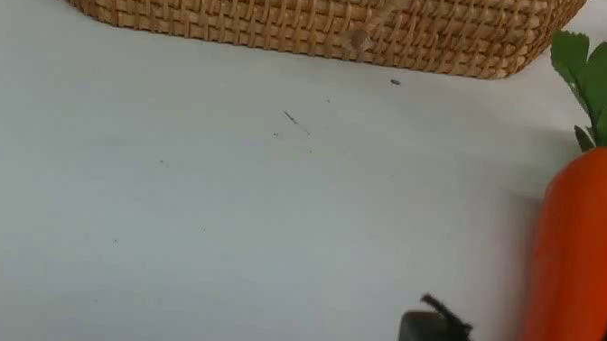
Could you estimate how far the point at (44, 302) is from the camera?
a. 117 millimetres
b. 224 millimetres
b

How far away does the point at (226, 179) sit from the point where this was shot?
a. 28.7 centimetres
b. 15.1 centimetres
a

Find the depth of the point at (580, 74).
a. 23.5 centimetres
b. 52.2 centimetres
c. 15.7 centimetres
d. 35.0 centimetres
d

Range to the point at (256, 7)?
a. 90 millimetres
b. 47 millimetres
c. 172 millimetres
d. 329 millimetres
d

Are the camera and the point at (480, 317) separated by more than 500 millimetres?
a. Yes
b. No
b

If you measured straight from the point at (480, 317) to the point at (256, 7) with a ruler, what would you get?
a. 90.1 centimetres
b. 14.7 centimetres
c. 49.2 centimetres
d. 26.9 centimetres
b

